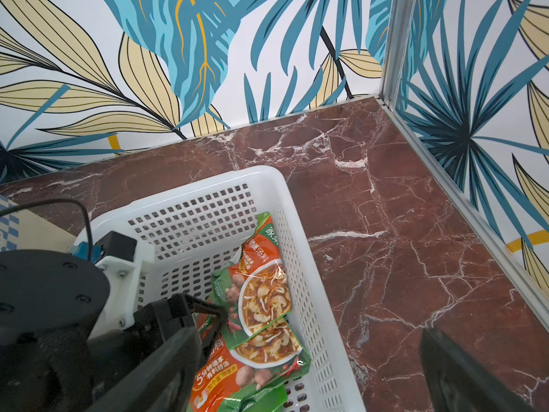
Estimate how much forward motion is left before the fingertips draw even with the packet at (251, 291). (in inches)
around 6.4 in
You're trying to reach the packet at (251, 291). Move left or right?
left
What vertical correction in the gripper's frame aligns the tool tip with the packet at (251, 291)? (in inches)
down 5.5 in
